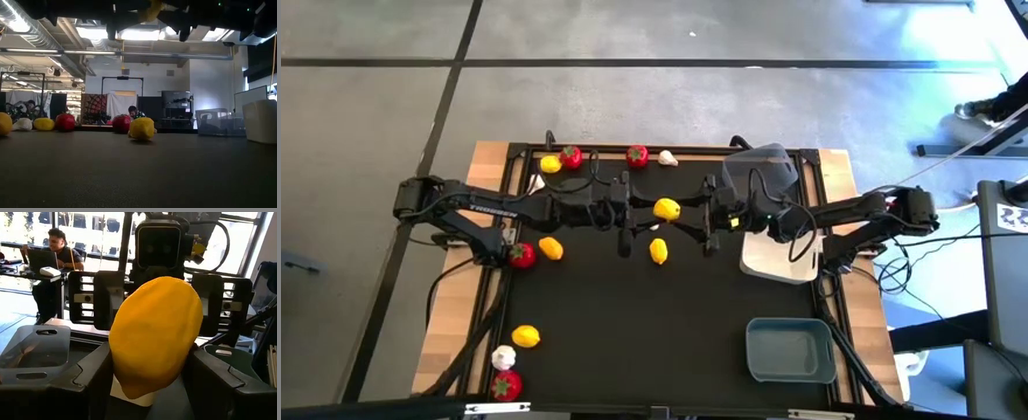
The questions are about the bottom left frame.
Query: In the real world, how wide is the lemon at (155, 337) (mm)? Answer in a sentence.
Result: Measured across, the lemon at (155, 337) comes to 38 millimeters.
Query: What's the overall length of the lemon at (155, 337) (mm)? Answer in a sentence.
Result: The overall length of the lemon at (155, 337) works out to 65 millimeters.
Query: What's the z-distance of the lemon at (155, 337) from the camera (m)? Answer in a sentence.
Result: The lemon at (155, 337) appears at a camera distance of 0.086 meters.
